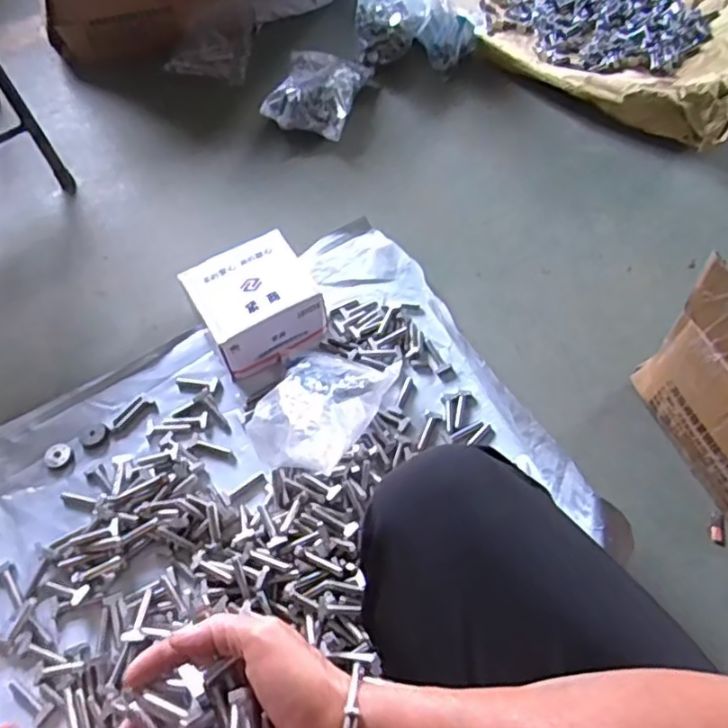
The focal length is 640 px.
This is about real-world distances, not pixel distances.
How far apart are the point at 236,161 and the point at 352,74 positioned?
26.1 cm

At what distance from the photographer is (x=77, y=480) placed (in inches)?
30.83

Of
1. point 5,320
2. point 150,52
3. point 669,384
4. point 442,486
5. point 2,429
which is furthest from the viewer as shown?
point 150,52

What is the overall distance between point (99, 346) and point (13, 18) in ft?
2.834

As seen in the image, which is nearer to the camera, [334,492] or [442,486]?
[442,486]

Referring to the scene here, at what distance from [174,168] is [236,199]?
13.9 centimetres

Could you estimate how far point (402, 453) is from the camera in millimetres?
770

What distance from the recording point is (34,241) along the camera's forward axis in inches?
39.37

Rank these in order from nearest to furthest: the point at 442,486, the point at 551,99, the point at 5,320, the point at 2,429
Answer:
the point at 442,486 < the point at 2,429 < the point at 5,320 < the point at 551,99

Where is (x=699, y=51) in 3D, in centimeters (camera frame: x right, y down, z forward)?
(63.5, -59.1, 114.0)

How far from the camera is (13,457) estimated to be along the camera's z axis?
2.633 ft

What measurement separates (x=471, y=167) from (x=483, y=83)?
0.253m

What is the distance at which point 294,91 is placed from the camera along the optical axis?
106.1 centimetres

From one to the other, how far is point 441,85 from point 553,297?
514 millimetres

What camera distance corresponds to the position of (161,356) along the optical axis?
86.8 centimetres

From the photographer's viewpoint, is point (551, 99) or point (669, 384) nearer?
point (669, 384)

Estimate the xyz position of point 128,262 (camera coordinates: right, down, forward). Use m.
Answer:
(-0.351, -0.153, 0.967)

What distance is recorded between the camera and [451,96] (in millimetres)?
1148

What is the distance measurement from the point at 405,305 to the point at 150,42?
785 millimetres

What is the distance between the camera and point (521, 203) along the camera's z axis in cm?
97.0

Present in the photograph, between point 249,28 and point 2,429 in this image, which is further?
point 249,28

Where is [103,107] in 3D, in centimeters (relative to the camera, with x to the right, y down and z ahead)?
(-47.4, -46.9, 117.0)

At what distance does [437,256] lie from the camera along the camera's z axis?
93.5 centimetres
